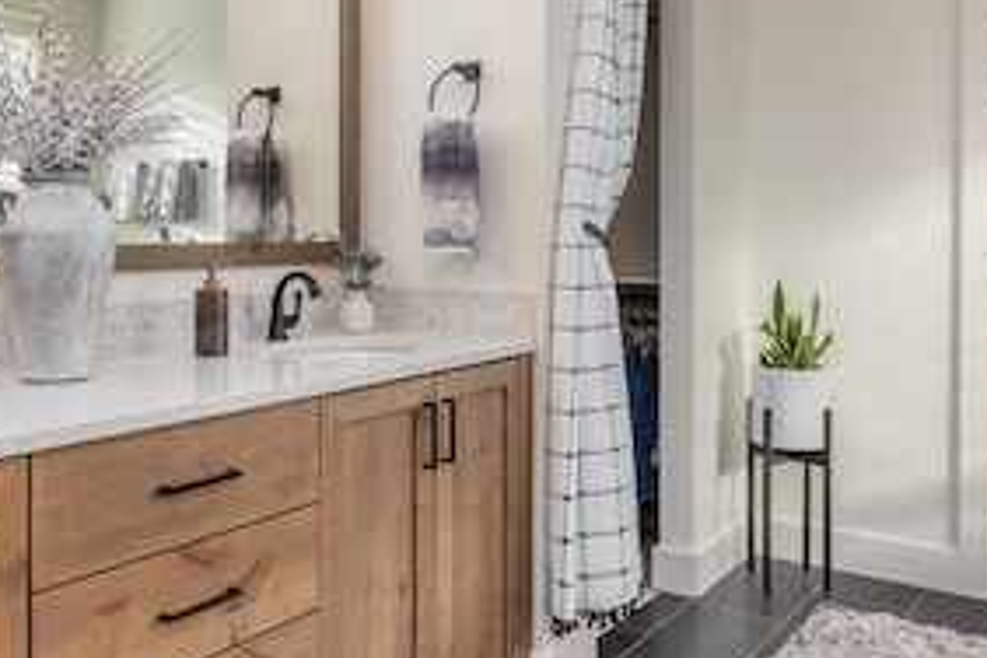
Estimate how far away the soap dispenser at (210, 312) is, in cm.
205.7
